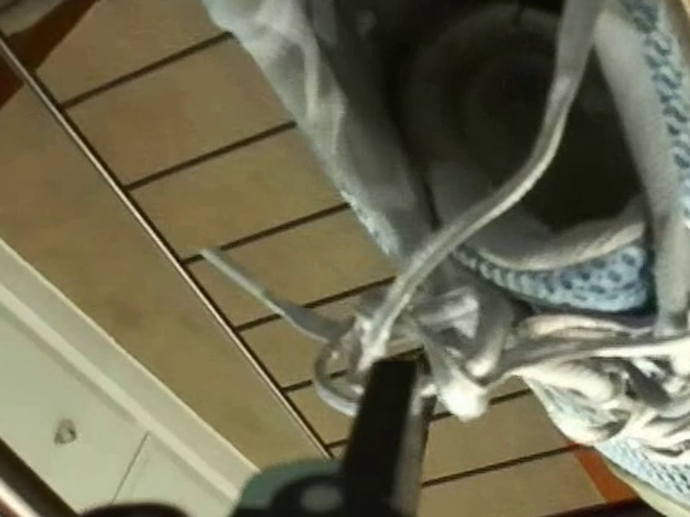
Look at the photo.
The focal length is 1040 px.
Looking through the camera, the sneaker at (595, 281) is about 17.2 centimetres away.
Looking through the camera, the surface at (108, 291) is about 187.8 centimetres away.
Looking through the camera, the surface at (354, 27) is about 22.4 centimetres away.
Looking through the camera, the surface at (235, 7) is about 17.0 centimetres away.
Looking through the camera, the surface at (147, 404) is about 196.3 centimetres away.
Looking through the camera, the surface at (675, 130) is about 16.6 centimetres away.
